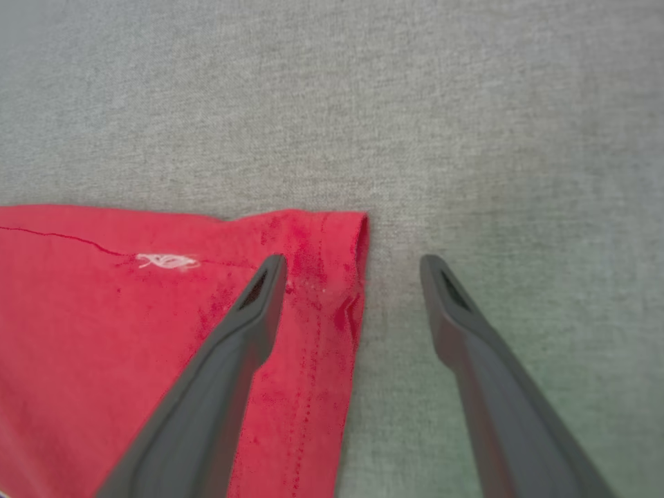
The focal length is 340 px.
Prompt: 30cm — is the point at (350, 137) closer than that to the camera?
Response: yes

Prompt: Which of these two is further from the camera: the point at (369, 158), the point at (429, 300)?
Response: the point at (369, 158)

Prompt: Find the depth of the point at (40, 344).
Response: 16.5cm

Prompt: What's the camera's distance to the point at (510, 315)?
Response: 10.2cm

Prompt: From this vantage point, how far off is the point at (409, 314)?
Response: 11.0cm

